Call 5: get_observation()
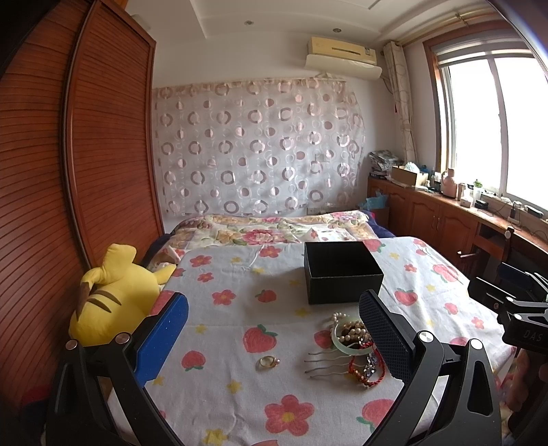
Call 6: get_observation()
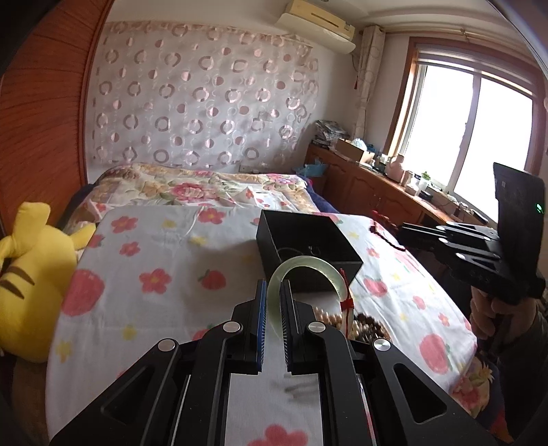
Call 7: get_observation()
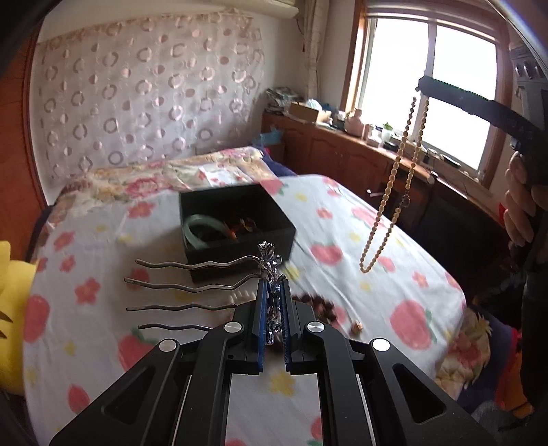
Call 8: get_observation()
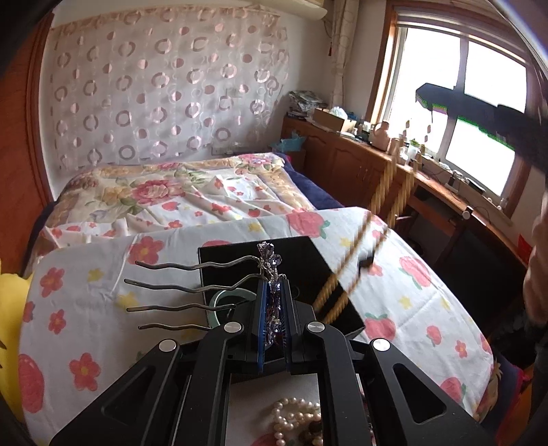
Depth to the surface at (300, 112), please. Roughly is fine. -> 1845 millimetres
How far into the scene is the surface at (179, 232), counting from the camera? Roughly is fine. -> 297 millimetres
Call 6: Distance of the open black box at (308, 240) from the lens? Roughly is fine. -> 376 millimetres
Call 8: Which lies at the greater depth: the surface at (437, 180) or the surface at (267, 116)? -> The surface at (267, 116)
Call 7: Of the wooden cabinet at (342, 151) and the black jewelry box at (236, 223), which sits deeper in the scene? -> The wooden cabinet
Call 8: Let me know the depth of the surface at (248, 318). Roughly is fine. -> 86 millimetres
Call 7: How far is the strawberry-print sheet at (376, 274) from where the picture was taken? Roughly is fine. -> 281 millimetres
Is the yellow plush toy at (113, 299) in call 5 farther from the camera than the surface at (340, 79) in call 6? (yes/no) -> No
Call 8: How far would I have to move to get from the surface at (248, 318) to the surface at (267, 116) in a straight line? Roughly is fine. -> 2166 millimetres
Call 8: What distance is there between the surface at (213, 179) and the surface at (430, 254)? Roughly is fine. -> 1608 millimetres
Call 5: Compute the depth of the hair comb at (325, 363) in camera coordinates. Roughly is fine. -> 229 millimetres
